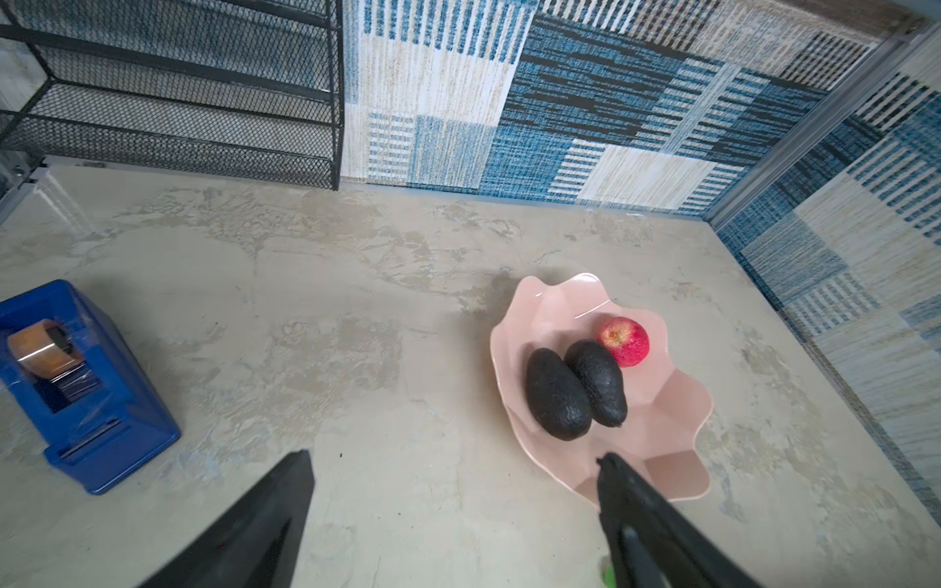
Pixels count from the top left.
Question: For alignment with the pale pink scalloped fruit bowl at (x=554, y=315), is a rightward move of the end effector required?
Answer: yes

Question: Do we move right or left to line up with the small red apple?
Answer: right

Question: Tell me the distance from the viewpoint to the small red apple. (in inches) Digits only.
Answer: 15.2

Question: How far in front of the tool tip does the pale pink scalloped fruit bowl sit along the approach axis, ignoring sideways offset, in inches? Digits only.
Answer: 12.0

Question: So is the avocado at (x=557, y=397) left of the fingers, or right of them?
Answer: right

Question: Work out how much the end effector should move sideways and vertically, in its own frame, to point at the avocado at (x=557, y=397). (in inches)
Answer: right by 4.0 and down by 6.1

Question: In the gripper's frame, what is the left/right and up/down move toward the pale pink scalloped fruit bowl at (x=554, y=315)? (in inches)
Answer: right by 5.0 and down by 5.4

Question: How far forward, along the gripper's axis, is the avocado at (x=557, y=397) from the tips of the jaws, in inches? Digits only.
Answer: 7.3

